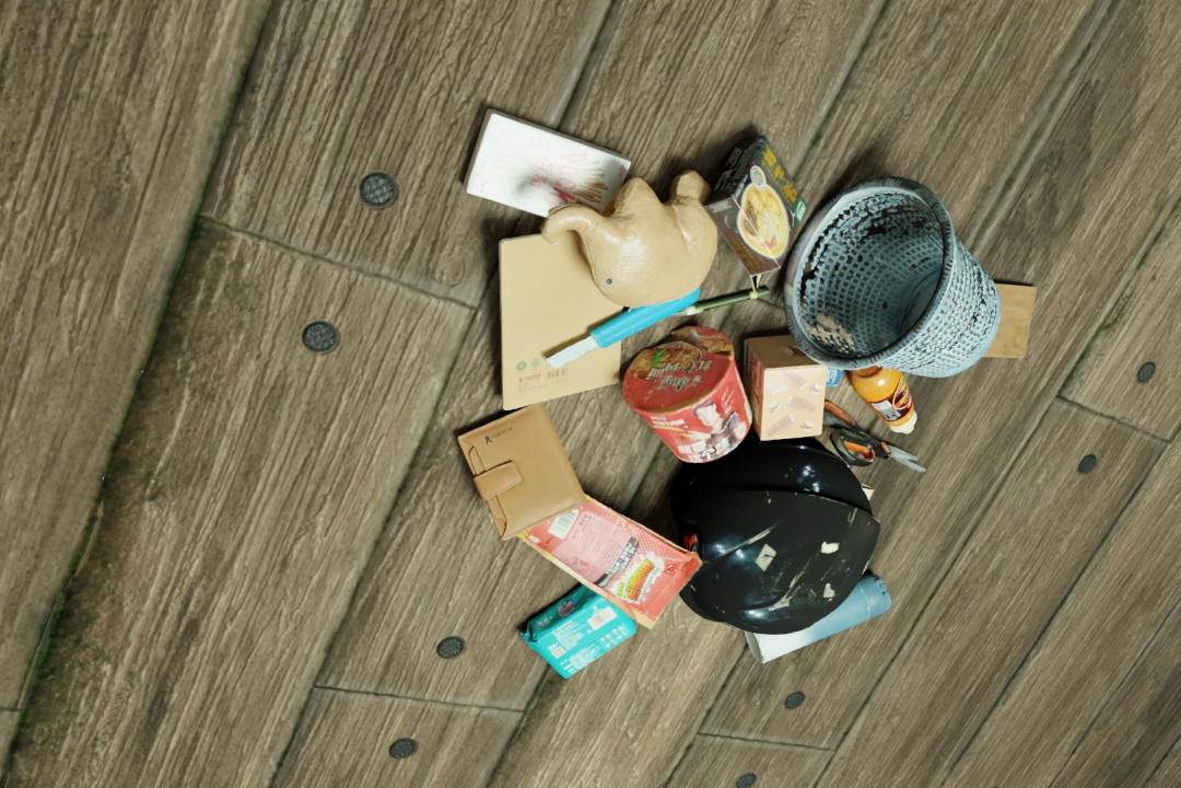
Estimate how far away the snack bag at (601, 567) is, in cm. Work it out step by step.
Opposite edges: (534, 526), (661, 615)
Actual size across the line of sight ≈ 18.5 cm
Apparent size = sqrt((661 - 534)^2 + (615 - 526)^2) = 155 px
Focal length ≈ 1000 px
Distance = focal length * actual size / apparent size = 1000 * 18.5 / 155 = 119.4 cm
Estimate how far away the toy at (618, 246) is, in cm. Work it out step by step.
Opposite edges: (541, 234), (718, 234)
Actual size across the line of sight ≈ 18.5 cm
Apparent size = 718 - 541 = 177 px
Distance = focal length * actual size / apparent size = 1000 * 18.5 / 177 = 104.5 cm
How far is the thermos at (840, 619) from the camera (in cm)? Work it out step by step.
Opposite edges: (751, 652), (887, 588)
Actual size across the line of sight ≈ 21.8 cm
Apparent size = sqrt((887 - 751)^2 + (652 - 588)^2) = 150 px
Distance = focal length * actual size / apparent size = 1000 * 21.8 / 150 = 145.3 cm
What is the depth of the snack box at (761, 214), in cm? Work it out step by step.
Opposite edges: (726, 161), (785, 259)
Actual size across the line of sight ≈ 12.6 cm
Apparent size = sqrt((785 - 726)^2 + (259 - 161)^2) = 114 px
Distance = focal length * actual size / apparent size = 1000 * 12.6 / 114 = 110.5 cm
